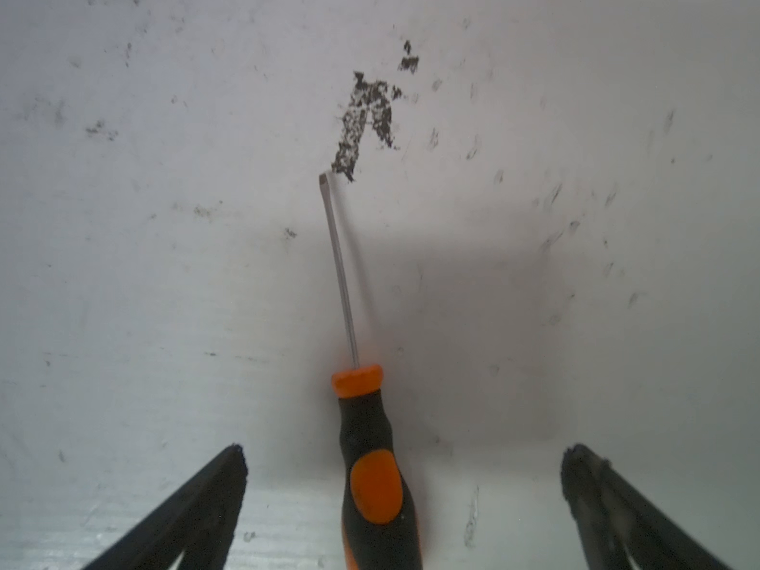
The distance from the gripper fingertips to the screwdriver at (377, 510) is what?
2.3 centimetres
